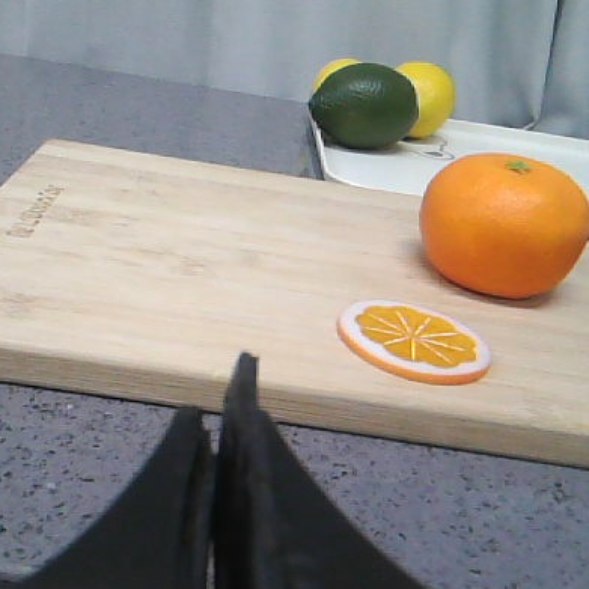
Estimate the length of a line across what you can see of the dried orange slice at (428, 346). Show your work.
Actual size ≈ 5.8 cm
Endpoints: (338, 320), (490, 364)
Size in the image = √((490 - 338)² + (364 - 320)²) = 158 px
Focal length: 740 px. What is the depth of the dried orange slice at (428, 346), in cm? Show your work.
Depth = focal length × actual size / size in the image = 740 × 5.8 / 158 = 27.2 cm
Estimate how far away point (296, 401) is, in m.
0.253
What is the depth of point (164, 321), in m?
0.278
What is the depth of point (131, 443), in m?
0.236
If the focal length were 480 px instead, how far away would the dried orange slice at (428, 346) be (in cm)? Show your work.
Depth = focal length × actual size / size in the image = 480 × 5.8 / 158 = 17.6 cm
